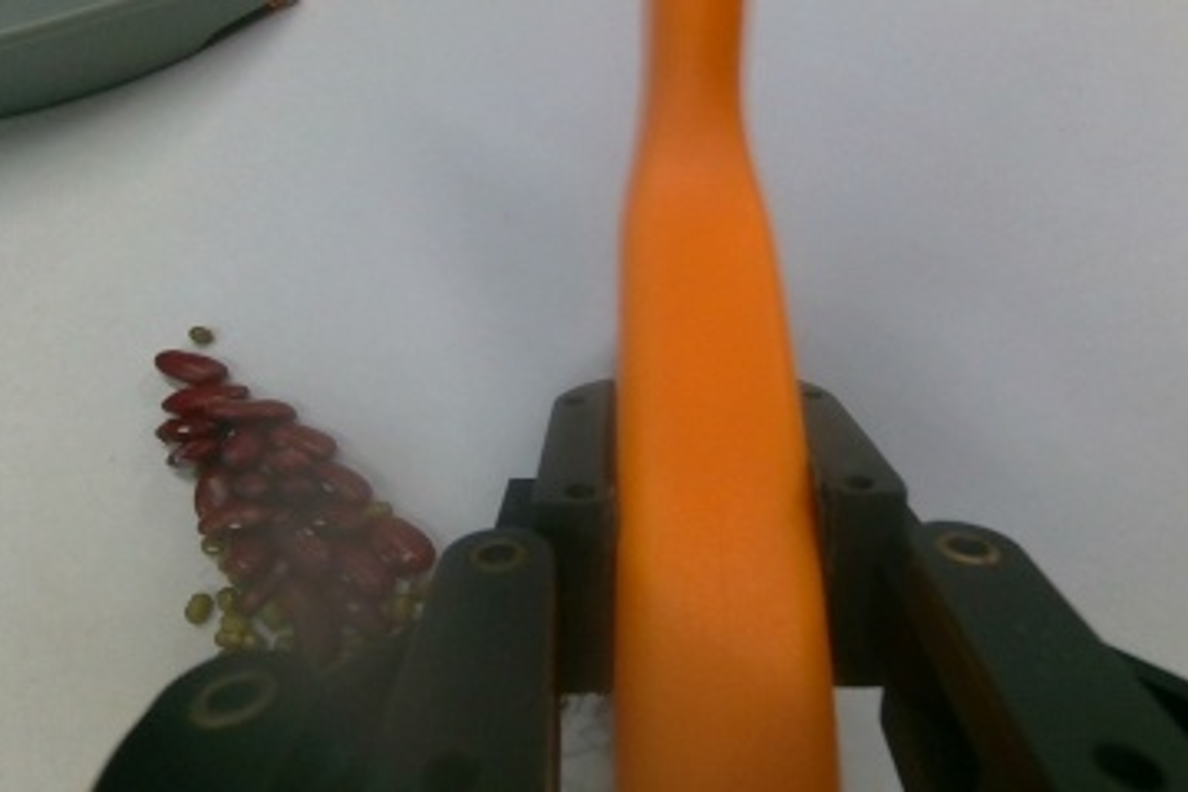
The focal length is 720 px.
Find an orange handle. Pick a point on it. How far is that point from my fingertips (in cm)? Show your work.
Where the fingertips would meet: at (679, 436), depth ≈ 11.2 cm
Orange handle: at (724, 678), depth ≈ 7.0 cm
Forward = object depth − fingertip depth = 7.0 − 11.2 = -4.2 cm
Right of the fingertips ≈ 0.1 cm
Down from the fingertips ≈ 2.1 cm
Total distance = √(forward² + right² + down²) = √((-4.2)² + 0.1² + 2.1²) = 4.7 cm
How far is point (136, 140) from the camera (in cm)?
19.3
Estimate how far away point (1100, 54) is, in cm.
22.2
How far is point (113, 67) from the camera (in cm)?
19.5
